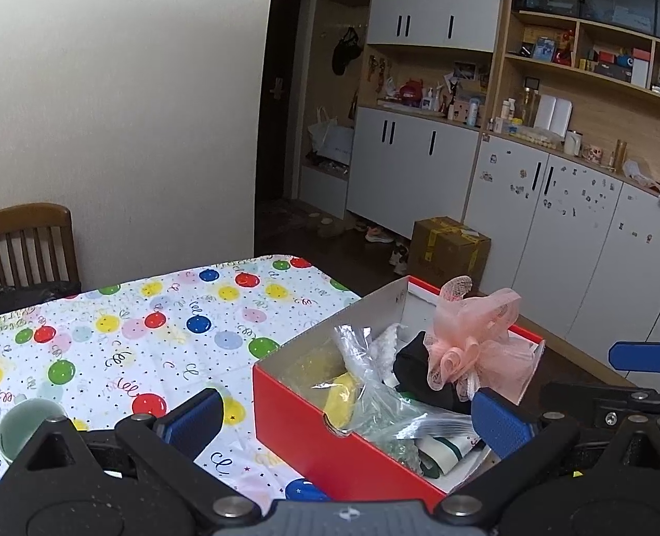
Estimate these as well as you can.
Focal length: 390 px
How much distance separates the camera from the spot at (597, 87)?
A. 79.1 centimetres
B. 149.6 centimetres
B. 149.6 centimetres

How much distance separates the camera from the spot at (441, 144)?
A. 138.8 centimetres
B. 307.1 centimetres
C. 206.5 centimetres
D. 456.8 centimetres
C. 206.5 centimetres

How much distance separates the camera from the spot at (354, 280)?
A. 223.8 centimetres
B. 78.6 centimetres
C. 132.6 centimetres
A. 223.8 centimetres

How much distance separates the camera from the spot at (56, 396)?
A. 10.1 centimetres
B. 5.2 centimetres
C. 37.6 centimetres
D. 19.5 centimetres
C. 37.6 centimetres

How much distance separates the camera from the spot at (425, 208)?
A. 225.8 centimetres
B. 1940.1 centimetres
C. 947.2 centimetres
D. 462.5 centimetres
A. 225.8 centimetres

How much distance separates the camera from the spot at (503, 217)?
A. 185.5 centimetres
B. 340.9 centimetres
A. 185.5 centimetres

